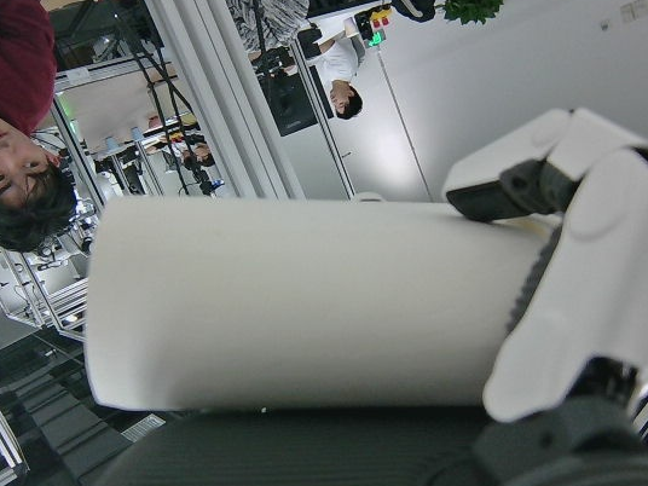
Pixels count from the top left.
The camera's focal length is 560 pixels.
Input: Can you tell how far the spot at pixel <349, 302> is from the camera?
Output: 10.6 centimeters.
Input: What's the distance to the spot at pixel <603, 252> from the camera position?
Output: It's roughly 8.8 centimeters from the lens.
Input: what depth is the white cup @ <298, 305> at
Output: It's about 10.6 centimeters away.
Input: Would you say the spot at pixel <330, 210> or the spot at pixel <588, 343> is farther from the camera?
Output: My answer is the spot at pixel <330, 210>.
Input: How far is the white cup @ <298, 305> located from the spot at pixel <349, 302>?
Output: I get 1.0 centimeters.
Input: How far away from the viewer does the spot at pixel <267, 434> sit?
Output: Estimated at 10.6 centimeters.
